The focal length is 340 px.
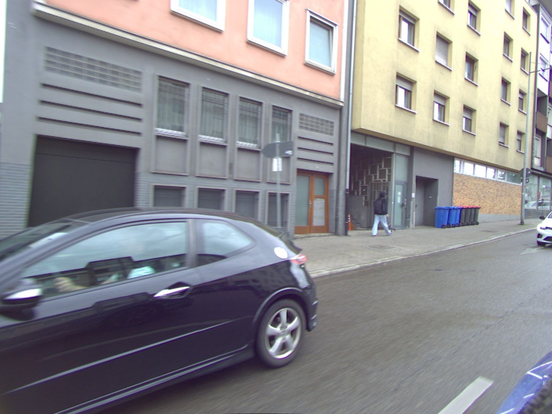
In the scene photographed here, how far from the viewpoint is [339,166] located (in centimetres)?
1314

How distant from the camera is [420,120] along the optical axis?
52.3ft

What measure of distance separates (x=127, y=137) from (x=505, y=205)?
24.8m

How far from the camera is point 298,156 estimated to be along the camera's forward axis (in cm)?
1191

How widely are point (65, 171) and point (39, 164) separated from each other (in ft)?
1.68

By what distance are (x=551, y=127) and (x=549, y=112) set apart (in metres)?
1.85

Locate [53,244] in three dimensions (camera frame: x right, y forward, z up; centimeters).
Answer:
(-154, 232, -25)

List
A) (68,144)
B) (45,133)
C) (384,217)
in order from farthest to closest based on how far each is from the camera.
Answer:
(384,217)
(68,144)
(45,133)

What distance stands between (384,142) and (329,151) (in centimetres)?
373

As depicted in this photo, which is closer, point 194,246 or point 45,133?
point 194,246

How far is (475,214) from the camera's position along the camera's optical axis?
19.5 meters

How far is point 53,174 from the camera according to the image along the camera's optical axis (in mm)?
7577

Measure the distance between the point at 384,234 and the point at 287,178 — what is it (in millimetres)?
4917

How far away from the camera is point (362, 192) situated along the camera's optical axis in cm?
1898

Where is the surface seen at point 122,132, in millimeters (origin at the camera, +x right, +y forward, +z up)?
(-3737, 8213, 1752)

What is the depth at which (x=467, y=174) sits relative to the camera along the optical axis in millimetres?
20232

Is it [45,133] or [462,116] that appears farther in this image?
[462,116]

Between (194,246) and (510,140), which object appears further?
(510,140)

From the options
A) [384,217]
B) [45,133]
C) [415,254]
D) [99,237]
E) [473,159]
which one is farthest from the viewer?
[473,159]

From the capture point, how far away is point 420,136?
52.1 feet

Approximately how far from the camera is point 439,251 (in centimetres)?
1074

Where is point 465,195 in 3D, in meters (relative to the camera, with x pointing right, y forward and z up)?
(10.90, 20.13, 0.65)

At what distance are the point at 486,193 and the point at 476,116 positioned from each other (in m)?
4.94
